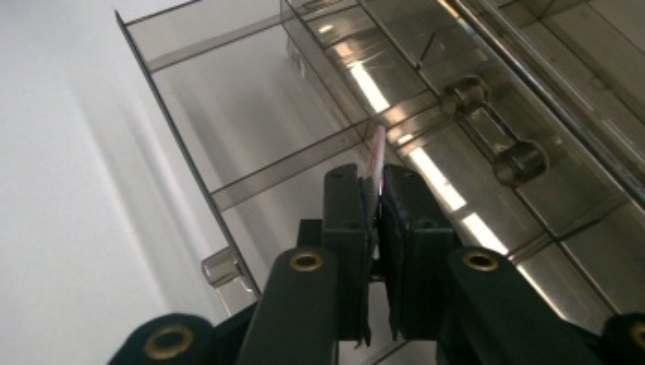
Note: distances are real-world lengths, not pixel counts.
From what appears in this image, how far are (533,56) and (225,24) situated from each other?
17.9cm

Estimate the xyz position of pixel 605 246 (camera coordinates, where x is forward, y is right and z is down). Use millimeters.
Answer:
(101, 73, 16)

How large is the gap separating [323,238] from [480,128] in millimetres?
64

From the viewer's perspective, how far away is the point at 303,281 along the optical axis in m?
0.065

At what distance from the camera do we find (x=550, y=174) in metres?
0.106

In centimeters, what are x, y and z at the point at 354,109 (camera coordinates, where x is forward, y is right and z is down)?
(18.6, 1.5, -3.4)

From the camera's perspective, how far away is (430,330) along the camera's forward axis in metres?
0.076

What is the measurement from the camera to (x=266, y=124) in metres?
0.205

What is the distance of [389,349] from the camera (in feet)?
0.540

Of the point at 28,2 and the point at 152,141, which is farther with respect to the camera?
the point at 28,2

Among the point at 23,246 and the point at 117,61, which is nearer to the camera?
the point at 23,246

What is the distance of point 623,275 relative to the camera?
0.330ft

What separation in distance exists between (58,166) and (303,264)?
0.161 meters

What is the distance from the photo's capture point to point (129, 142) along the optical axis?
19.1 cm

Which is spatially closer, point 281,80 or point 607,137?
point 607,137

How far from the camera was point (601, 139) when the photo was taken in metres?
0.094

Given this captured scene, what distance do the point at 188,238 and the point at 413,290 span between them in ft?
0.408

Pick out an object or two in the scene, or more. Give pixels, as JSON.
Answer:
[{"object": "thin pink card", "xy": [375, 157]}]
